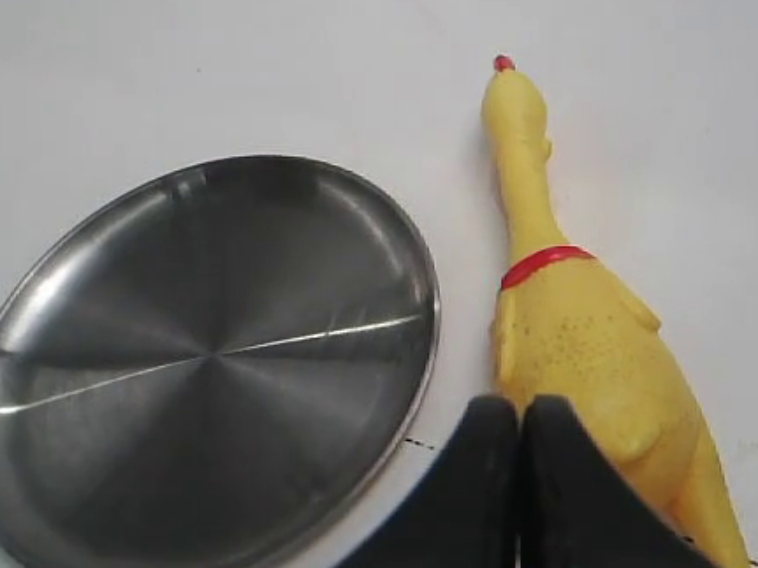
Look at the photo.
distance, fingertips to the chicken at pixel (581, 336): 25.7 cm
gripper advance needed to reach the plate at pixel (192, 370): 32.7 cm
the plate at pixel (192, 370) offset from gripper (L/R): 16.9 cm to the left
